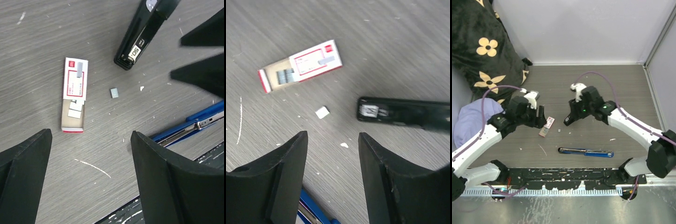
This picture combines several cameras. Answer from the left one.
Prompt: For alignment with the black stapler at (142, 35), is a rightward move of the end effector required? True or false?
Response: True.

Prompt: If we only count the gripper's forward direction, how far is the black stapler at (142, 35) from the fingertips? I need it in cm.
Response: Approx. 19.7 cm.

